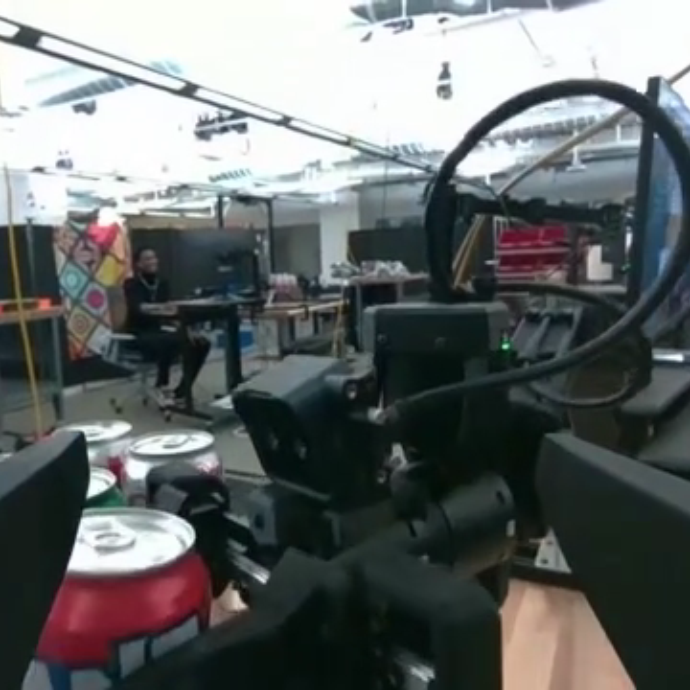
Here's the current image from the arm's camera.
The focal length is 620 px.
Q1. Of left or right, which half of the picture contains the red can @ x=131, y=604?
A1. left

Q2. Cropping in from just one edge, from which edge, top or bottom, would the Coke can @ x=106, y=434 survive longer than the red can @ x=131, y=604?
A2. bottom

Q3. Pulled directly away from the camera, would the Coke can @ x=106, y=434 lead the way ahead of the red can @ x=131, y=604?
A3. yes

